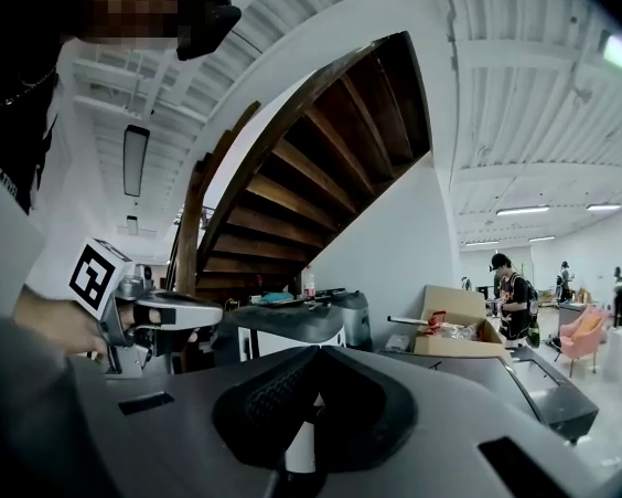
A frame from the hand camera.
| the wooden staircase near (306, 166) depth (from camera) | 1100 mm. |
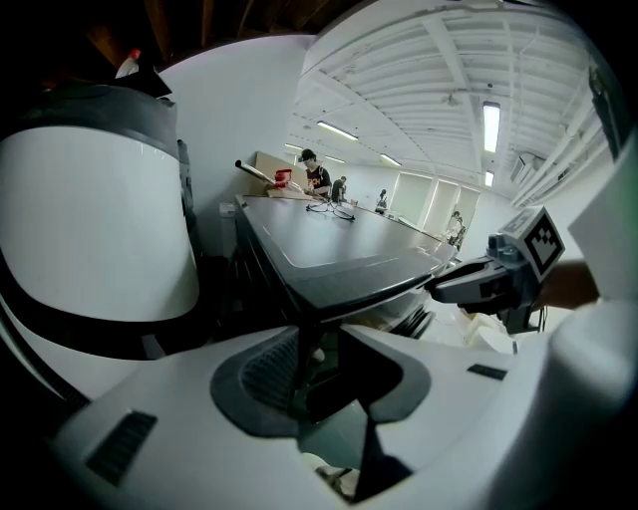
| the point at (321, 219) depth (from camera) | 325 mm. |
